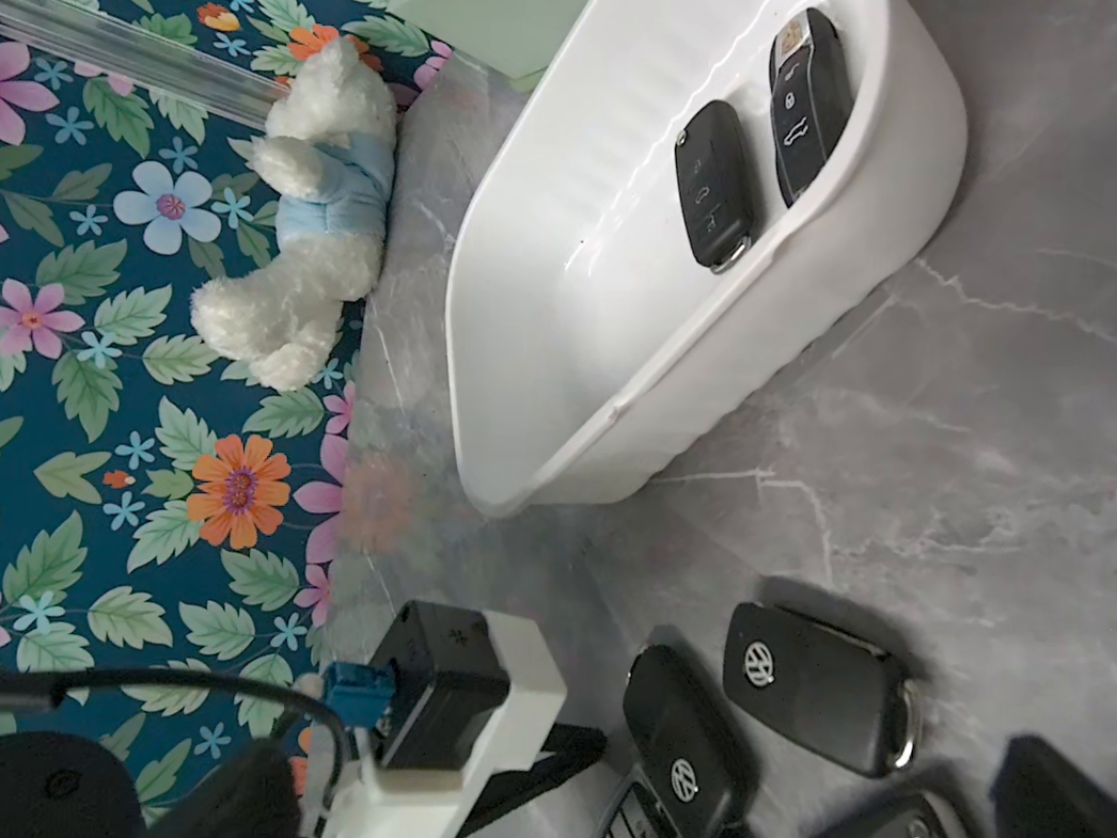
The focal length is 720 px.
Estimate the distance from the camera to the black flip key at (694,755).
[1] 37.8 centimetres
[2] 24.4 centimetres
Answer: [2] 24.4 centimetres
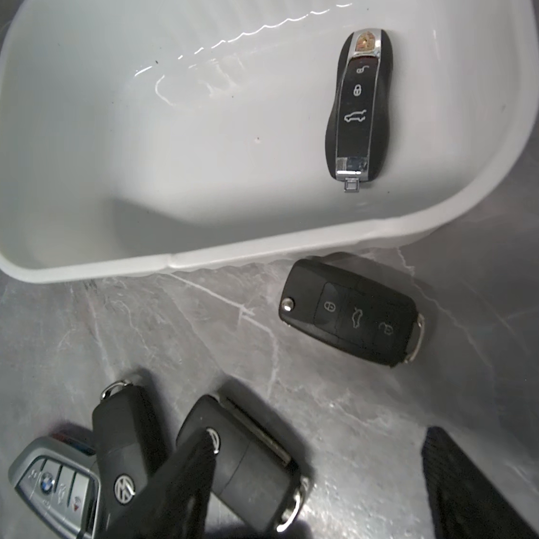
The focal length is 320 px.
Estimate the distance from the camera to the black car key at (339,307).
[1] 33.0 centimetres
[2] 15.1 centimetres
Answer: [2] 15.1 centimetres
